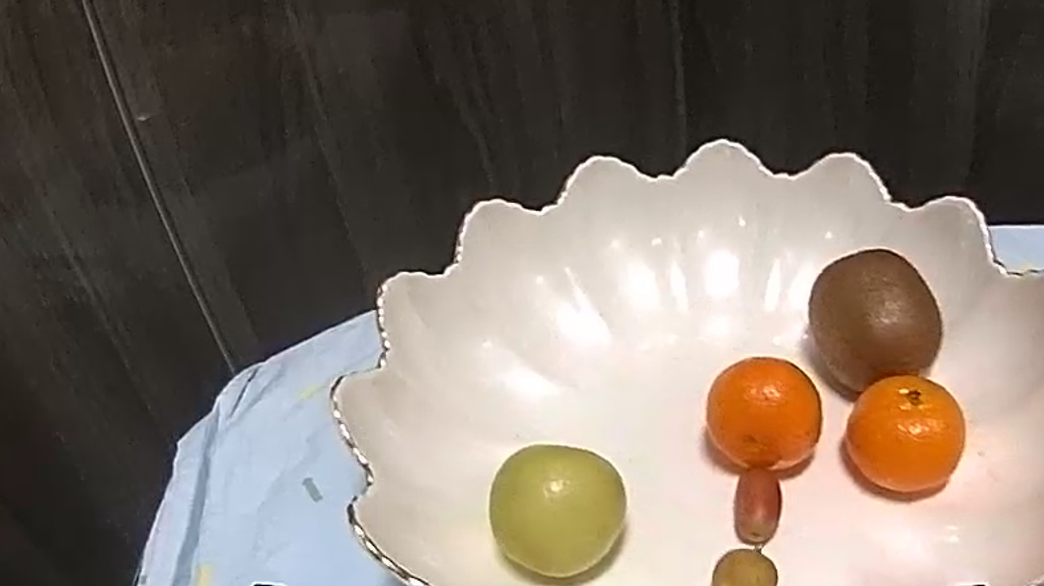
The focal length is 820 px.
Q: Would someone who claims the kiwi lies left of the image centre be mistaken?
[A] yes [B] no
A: [A] yes
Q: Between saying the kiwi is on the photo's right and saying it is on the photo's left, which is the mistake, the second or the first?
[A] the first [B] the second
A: [B] the second
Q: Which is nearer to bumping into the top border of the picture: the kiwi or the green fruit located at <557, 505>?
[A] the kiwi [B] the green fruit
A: [A] the kiwi
